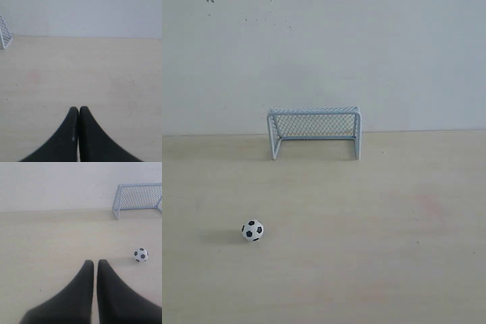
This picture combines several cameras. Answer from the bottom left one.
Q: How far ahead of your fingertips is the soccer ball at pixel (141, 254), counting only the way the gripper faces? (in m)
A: Around 0.244 metres forward.
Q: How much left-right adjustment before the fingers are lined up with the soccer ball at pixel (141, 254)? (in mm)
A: Around 103 millimetres right.
